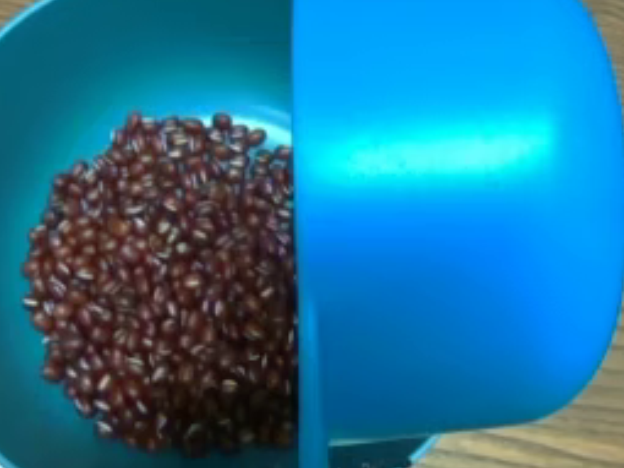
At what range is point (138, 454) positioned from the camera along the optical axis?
243mm

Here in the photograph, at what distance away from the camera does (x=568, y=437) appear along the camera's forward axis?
12.66 inches

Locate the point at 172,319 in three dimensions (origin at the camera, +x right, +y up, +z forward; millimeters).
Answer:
(-45, -28, 259)

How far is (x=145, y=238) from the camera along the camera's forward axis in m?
0.268

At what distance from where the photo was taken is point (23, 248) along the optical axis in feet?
0.869

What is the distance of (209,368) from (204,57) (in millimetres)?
107

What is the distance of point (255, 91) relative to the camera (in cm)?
28.9

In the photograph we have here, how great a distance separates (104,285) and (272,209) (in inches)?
2.45

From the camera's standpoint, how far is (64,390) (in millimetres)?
249

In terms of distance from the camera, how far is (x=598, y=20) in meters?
0.374

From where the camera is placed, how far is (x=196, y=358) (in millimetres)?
257

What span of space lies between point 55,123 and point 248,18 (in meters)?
0.072

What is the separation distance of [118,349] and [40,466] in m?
0.053

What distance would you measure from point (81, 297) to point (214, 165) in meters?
0.064

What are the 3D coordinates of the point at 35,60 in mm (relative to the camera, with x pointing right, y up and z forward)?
(-83, 52, 241)

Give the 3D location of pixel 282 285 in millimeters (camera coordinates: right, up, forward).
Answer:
(-10, -17, 269)

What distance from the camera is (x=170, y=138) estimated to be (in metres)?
0.283
